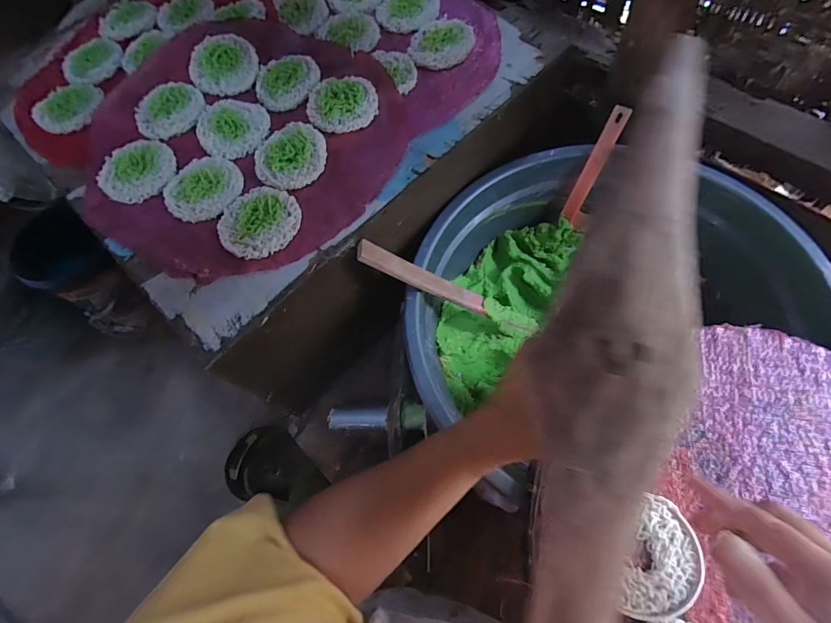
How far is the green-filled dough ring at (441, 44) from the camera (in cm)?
49.5
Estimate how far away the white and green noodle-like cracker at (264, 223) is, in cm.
40.8
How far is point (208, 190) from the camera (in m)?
0.43
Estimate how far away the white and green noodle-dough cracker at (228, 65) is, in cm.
49.5
